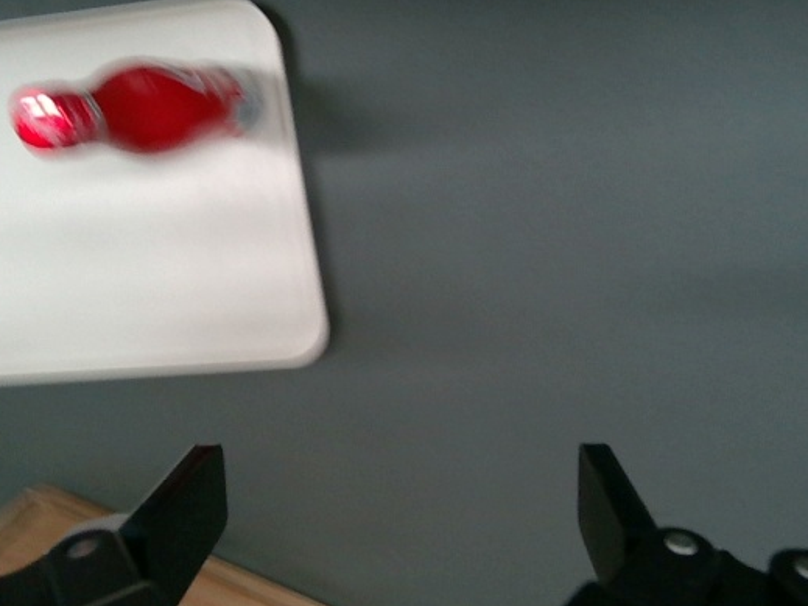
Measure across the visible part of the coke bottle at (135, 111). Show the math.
Physical size ≈ 4.3 cm
Edges: (135, 64), (135, 151)
Apparent size = 151 - 64 = 87 px
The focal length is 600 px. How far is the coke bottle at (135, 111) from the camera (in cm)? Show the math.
Depth = focal length * physical size / apparent size = 600 * 4.3 / 87 = 29.7 cm
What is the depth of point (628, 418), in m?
0.464
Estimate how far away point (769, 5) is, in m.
0.375
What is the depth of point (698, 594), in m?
0.083
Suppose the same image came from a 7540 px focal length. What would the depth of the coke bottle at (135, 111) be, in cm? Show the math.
Depth = focal length * physical size / apparent size = 7540 * 4.3 / 87 = 372.7 cm
